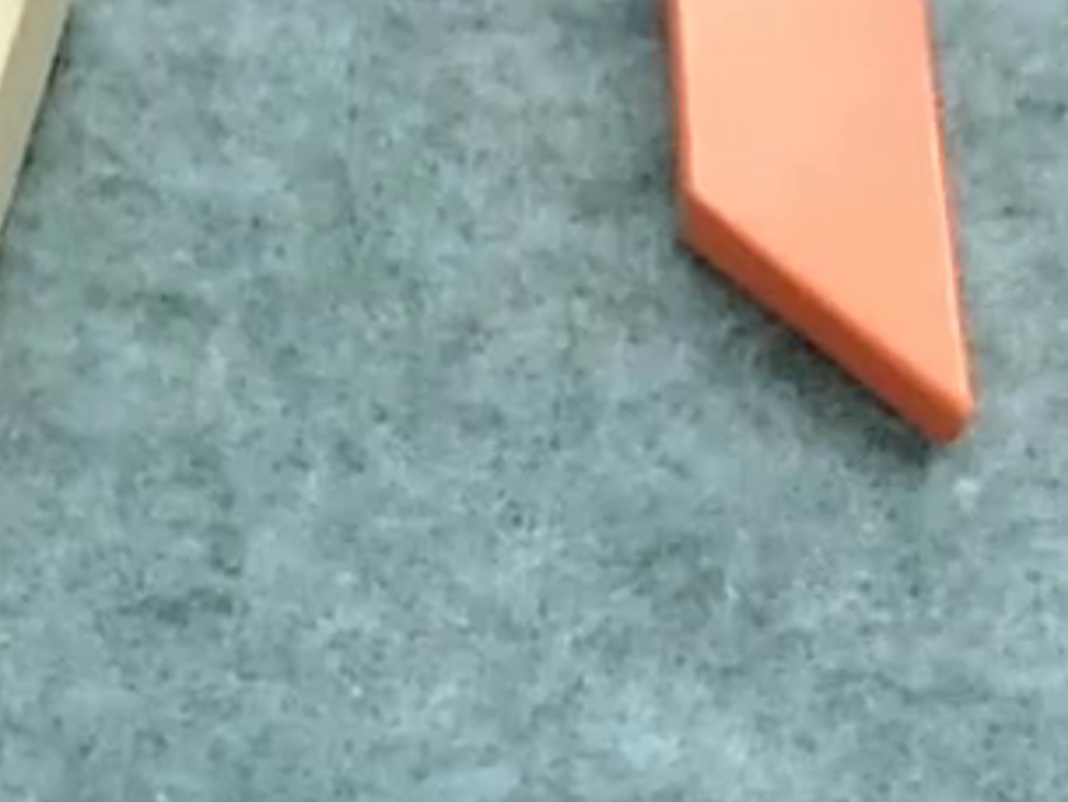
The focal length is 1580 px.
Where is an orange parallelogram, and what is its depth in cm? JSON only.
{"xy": [814, 187], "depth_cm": 15.1}
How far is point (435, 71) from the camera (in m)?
0.165
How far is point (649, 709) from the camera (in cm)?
14.7
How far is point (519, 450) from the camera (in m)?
0.154
